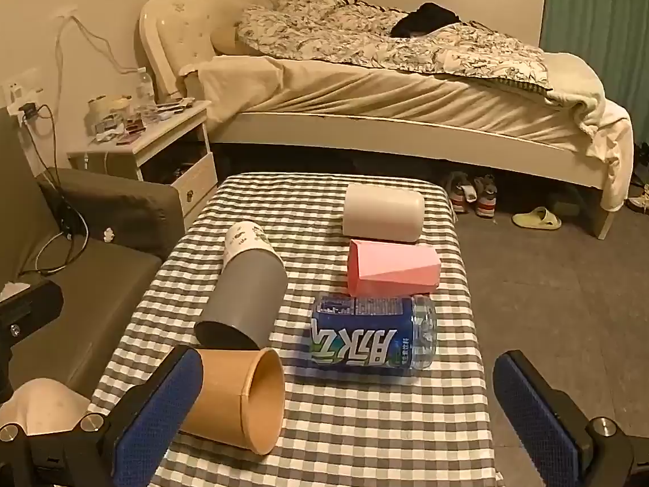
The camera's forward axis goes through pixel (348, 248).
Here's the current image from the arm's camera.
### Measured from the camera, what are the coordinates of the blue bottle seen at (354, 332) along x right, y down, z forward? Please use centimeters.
0.4, 7.0, 28.9

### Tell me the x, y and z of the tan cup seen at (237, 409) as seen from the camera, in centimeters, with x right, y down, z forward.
-7.7, 11.0, 21.4

